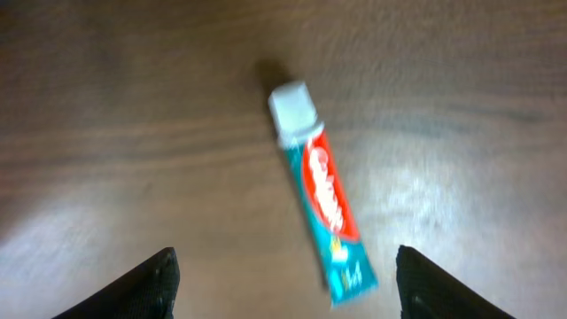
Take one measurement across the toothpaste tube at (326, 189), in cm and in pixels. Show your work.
True size ~ 2.1 cm
Edges: (300, 198), (341, 185)
Size in pixels = sqrt((341 - 300)**2 + (198 - 185)**2) = 43 px
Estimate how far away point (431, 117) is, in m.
0.149
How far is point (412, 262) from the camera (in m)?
0.084
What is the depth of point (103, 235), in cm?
17.6
